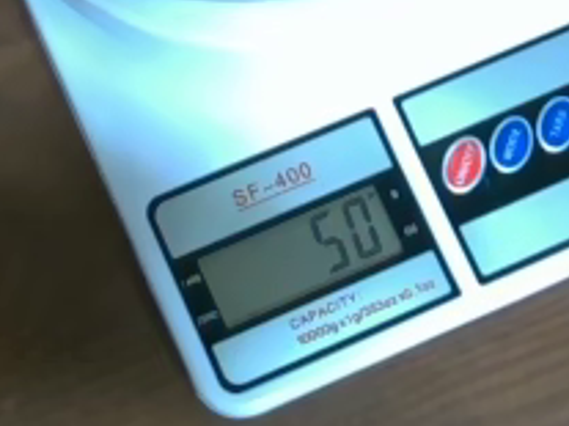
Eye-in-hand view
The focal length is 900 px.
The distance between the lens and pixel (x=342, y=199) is 10 inches.
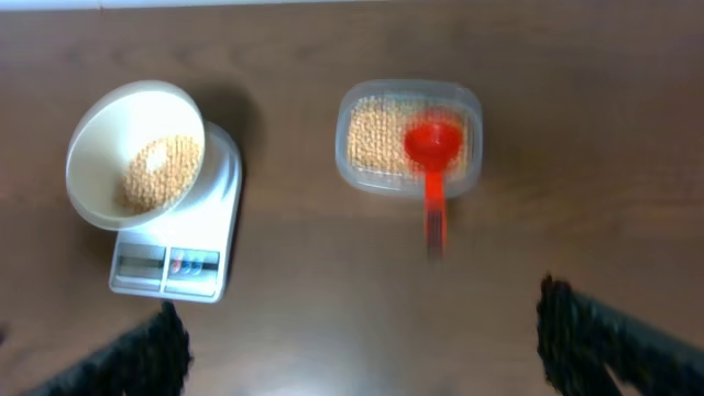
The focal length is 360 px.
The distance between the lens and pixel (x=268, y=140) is 20 inches.
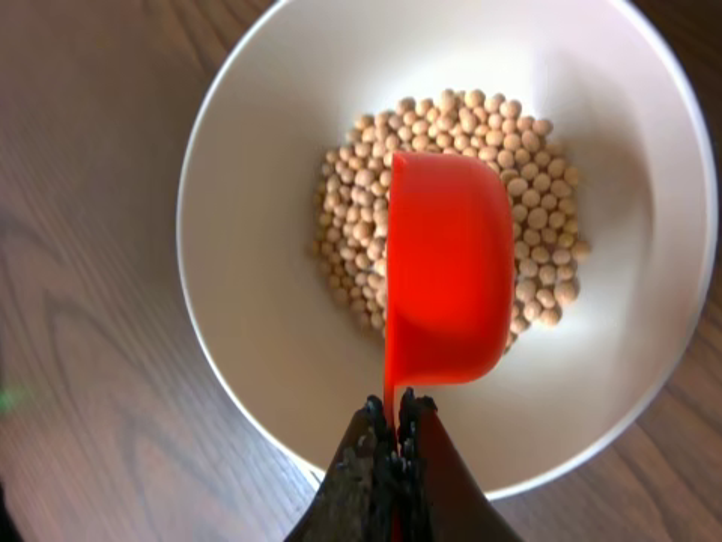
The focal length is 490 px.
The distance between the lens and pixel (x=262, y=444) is 12 inches.
